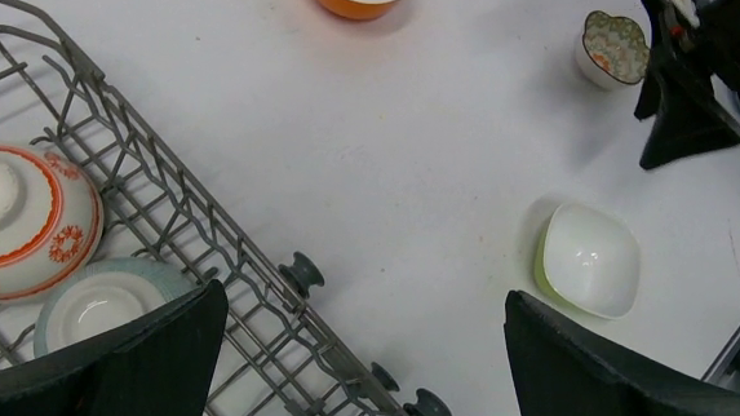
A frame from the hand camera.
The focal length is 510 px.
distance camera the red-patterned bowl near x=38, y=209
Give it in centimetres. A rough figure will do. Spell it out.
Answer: thirty-two centimetres
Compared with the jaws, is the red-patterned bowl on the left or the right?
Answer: left
